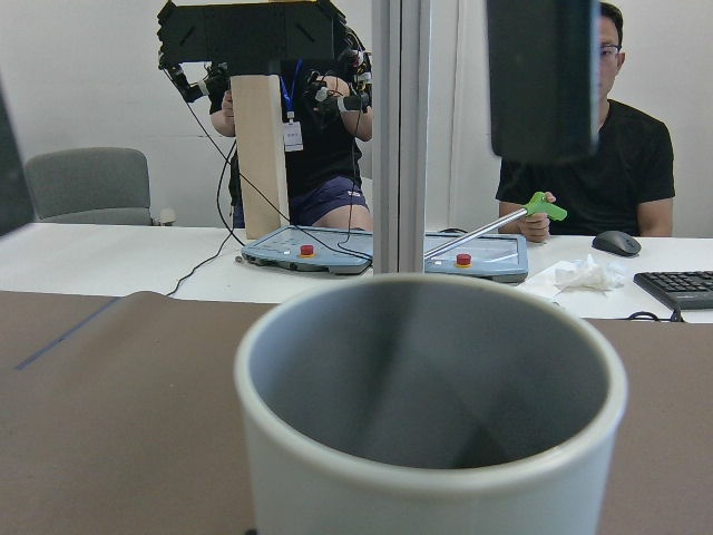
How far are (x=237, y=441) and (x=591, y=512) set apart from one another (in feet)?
1.242

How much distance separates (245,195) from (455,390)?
1.184m

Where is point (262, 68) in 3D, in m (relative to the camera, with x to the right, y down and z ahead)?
(-0.218, -0.450, 1.176)

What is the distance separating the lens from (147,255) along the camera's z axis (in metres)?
1.209

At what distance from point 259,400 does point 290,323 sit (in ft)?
0.112

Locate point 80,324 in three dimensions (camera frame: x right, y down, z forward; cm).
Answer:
(-34.9, 7.4, 64.7)

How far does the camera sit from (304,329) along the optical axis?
0.142 meters

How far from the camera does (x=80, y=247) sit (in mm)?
1265

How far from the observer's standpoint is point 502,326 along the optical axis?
14.2 centimetres

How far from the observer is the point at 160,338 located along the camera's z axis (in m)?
0.611

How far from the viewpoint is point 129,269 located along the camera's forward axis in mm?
1128

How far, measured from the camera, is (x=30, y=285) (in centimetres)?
103.6

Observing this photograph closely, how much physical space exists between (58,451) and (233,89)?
37.64 inches

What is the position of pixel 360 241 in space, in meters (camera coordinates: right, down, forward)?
(0.005, -0.056, 1.186)

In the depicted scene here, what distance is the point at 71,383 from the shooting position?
20.68 inches

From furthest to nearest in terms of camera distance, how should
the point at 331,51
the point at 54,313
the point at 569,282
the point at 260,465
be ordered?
the point at 331,51, the point at 569,282, the point at 54,313, the point at 260,465

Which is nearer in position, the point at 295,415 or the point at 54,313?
the point at 295,415

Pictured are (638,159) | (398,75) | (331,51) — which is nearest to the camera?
(398,75)

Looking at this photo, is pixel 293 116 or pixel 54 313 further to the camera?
pixel 293 116

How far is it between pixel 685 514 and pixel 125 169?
2176 mm

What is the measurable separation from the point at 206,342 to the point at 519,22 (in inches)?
20.66

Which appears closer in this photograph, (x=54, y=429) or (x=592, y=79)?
(x=592, y=79)

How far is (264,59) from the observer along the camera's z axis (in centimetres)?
116.6
